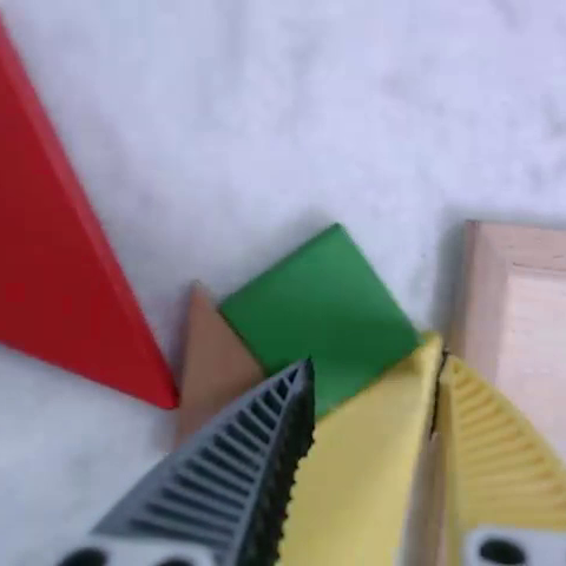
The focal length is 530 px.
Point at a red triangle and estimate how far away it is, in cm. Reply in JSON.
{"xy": [39, 236], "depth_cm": 11.3}
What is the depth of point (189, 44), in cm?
12.1
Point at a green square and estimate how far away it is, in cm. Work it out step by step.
Location: (323, 311)
Edge pixels: (277, 263), (365, 387)
Size in pixels = sqrt((365 - 277)**2 + (387 - 263)**2) = 152 px
Physical size ~ 3.7 cm
Distance = focal length * physical size / size in pixels = 530 * 3.7 / 152 = 12.9 cm
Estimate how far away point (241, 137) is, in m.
0.125
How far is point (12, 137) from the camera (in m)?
0.109
